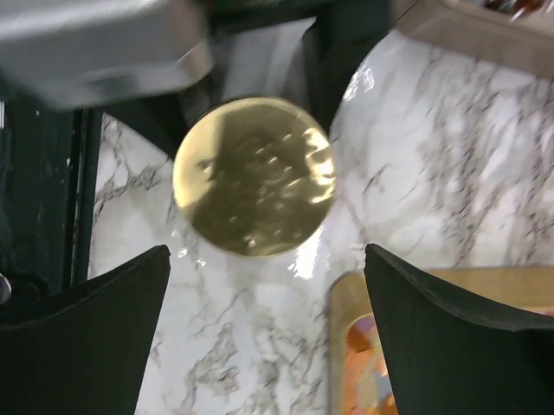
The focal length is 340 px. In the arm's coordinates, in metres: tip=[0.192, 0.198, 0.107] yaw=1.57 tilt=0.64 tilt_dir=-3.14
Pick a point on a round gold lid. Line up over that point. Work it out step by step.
Round gold lid: at (254, 177)
Going straight down, the gripper lands at: (267, 234)
Gap right in the picture ≈ -0.006 m
Gap up in the picture ≈ 0.030 m
Picture right, in the arm's axes = (cos(yaw), sin(yaw)) = (cos(1.57), sin(1.57)) = (0.001, 1.000)
Picture up, in the arm's axes = (-sin(yaw), cos(yaw)) = (-1.000, 0.001)
Move = gap right * picture right + gap up * picture up = -0.006 * (0.001, 1.000) + 0.030 * (-1.000, 0.001) = (-0.030, -0.006) m
Target = tip + move = (0.192, 0.198) + (-0.030, -0.006) = (0.162, 0.192) m
Length of the move = sqrt((-0.030)^2 + (-0.006)^2) = 0.031 m
Lined up before the move (within 0.02 m)? 0.031 >= 0.02, so no
